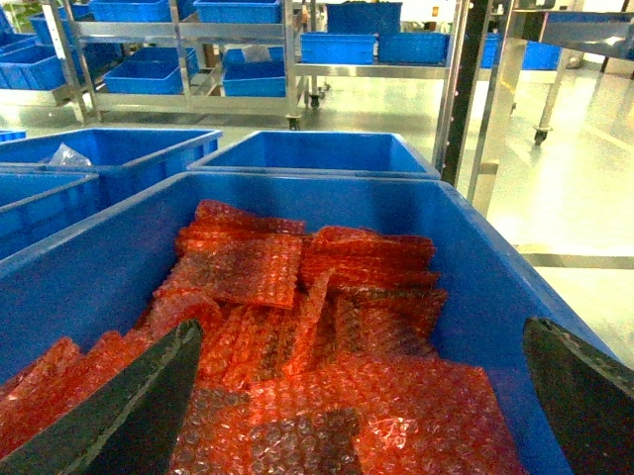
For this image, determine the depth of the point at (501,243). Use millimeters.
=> approx. 303 mm
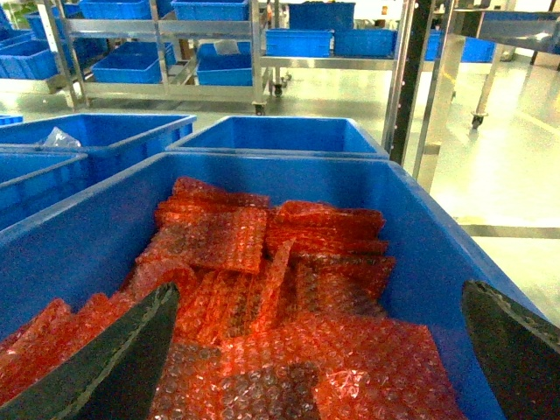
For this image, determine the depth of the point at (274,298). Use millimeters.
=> approx. 317 mm
